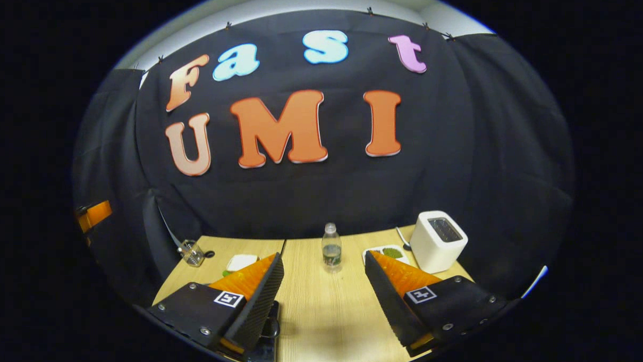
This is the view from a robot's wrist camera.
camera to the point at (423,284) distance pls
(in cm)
8 cm
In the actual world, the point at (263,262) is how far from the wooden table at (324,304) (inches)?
16 in
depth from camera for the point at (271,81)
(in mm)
497 mm
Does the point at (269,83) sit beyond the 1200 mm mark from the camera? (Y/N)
N
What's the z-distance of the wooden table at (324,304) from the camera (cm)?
36 cm
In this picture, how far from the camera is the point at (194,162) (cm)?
60 cm
